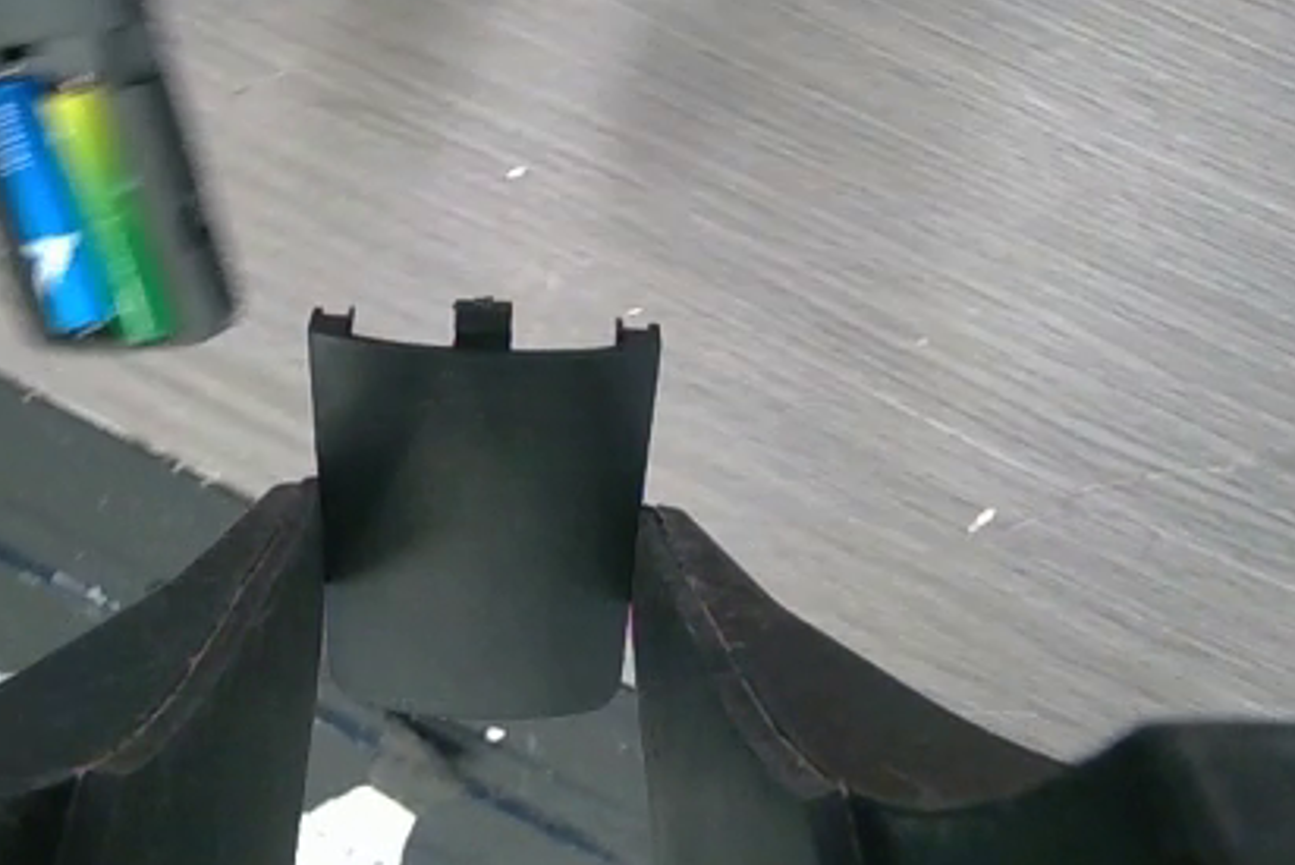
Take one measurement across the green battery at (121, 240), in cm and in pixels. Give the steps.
Actual size ~ 4.3 cm
Edge pixels: (68, 81), (156, 341)
Apparent size = sqrt((156 - 68)**2 + (341 - 81)**2) = 274 px
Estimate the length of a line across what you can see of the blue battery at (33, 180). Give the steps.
Actual size ~ 4.3 cm
Edge pixels: (0, 73), (81, 331)
Apparent size = sqrt((81 - 0)**2 + (331 - 73)**2) = 270 px
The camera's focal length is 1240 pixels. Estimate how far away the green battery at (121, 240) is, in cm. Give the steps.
Distance = focal length * actual size / apparent size = 1240 * 4.3 / 274 = 19.5 cm
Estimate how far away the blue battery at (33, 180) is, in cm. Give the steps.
Distance = focal length * actual size / apparent size = 1240 * 4.3 / 270 = 19.7 cm
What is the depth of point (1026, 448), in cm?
32.8
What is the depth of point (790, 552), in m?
0.350
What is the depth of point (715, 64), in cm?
31.2
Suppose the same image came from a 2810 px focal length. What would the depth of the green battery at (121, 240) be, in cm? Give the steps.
Distance = focal length * actual size / apparent size = 2810 * 4.3 / 274 = 44.1 cm
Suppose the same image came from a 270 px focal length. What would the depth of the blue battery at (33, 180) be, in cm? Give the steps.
Distance = focal length * actual size / apparent size = 270 * 4.3 / 270 = 4.3 cm
